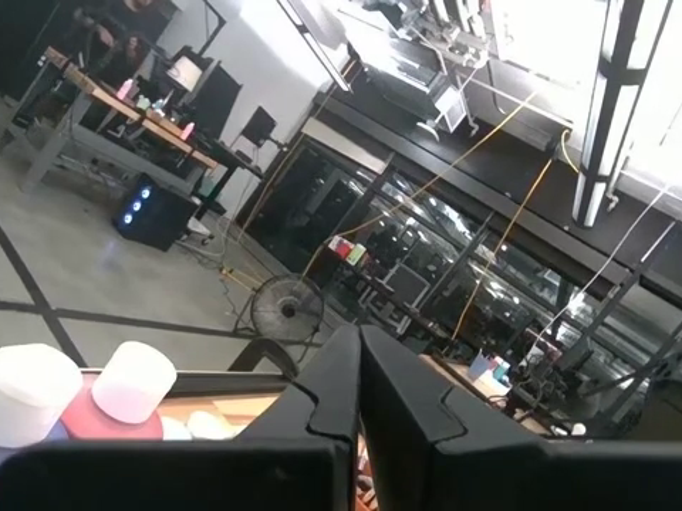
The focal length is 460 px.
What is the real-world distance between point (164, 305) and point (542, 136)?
3312 mm

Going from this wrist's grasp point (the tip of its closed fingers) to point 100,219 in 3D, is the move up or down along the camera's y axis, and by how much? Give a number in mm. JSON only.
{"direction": "up", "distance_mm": 282}

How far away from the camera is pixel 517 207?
13.646ft

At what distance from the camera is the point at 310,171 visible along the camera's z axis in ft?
16.133

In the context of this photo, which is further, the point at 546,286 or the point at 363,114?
the point at 363,114

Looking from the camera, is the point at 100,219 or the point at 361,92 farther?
the point at 361,92

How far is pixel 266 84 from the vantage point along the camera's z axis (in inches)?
179.05

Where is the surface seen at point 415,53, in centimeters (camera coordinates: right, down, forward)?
(59.8, -163.4, 374.1)

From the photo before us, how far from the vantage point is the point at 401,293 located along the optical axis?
398.8cm

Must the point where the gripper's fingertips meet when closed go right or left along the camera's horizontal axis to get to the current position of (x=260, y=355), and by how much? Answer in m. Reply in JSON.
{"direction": "left", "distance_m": 0.133}

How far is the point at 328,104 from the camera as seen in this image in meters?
4.991

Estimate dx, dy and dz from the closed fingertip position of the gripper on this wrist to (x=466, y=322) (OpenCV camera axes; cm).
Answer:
(106.7, 55.9, 387.1)

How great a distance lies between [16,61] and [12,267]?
244.2 centimetres

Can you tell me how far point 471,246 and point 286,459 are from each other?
4.390 meters

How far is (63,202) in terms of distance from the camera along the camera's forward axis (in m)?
3.076

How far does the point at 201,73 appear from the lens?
343.3cm

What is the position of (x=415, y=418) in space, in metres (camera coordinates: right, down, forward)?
(0.011, 0.023, 0.067)

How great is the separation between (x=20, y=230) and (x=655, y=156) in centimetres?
400.0

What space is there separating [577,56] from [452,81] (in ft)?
3.489

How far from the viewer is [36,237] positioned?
2.410m

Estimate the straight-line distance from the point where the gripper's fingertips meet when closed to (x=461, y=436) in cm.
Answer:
5.1

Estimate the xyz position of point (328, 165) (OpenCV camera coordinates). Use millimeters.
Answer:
(-132, -948, 4859)

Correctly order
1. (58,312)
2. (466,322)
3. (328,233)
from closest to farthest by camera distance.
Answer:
(58,312)
(466,322)
(328,233)

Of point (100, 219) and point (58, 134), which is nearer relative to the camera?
point (58, 134)

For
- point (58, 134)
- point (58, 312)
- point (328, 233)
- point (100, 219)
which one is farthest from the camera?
point (328, 233)

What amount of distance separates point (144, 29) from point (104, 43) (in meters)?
0.515

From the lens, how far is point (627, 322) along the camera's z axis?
3.692 meters
